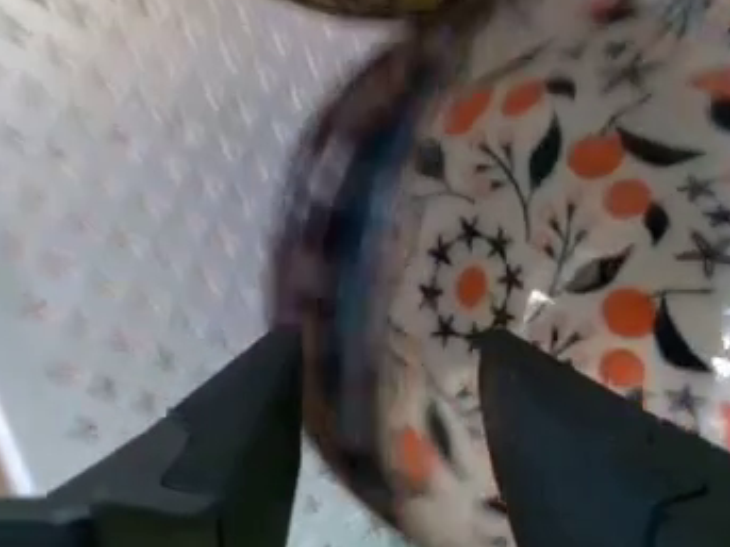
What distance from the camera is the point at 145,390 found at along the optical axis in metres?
0.174

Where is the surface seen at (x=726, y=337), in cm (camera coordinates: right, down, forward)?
(8.1, 1.4, 15.8)

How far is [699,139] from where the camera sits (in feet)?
0.517

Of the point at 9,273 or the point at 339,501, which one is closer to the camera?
the point at 9,273

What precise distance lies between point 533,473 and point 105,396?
0.119 metres

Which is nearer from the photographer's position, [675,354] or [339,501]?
[675,354]

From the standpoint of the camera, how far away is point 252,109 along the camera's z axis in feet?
0.604

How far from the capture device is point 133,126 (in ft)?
0.555

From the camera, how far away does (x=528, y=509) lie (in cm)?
8.9

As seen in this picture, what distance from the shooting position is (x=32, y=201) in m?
0.159

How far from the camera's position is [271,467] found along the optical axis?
0.254ft

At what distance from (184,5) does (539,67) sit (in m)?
0.091

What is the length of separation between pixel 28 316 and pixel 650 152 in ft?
0.495

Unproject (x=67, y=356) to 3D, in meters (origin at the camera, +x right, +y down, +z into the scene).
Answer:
(-0.072, 0.020, 0.164)

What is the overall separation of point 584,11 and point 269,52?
0.085 m

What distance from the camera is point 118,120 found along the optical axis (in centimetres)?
16.7

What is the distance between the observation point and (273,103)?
0.187 m

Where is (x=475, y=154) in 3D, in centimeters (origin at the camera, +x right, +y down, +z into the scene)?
(2.5, -2.7, 15.8)

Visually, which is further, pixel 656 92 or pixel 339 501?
pixel 339 501

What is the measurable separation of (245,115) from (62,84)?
4.6cm

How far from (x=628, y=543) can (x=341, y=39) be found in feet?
0.535
